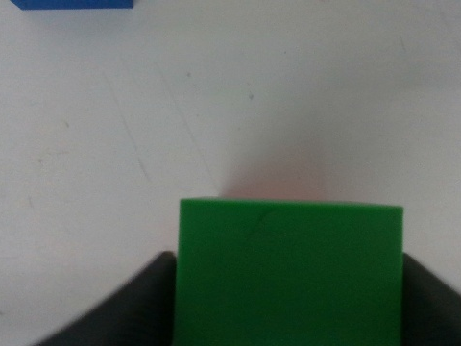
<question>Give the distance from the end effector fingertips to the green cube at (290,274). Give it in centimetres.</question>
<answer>Looks like 2 centimetres.</answer>
